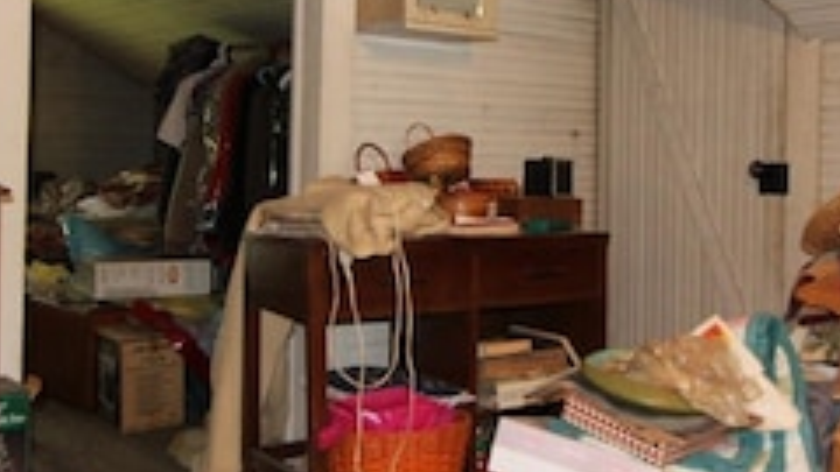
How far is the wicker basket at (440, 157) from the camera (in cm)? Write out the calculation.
Edges: (400, 158), (472, 158)
True size ≈ 24.7 cm
Apparent size = 472 - 400 = 72 px
Focal length ≈ 990 px
Depth = focal length × true size / apparent size = 990 × 24.7 / 72 = 339.6 cm
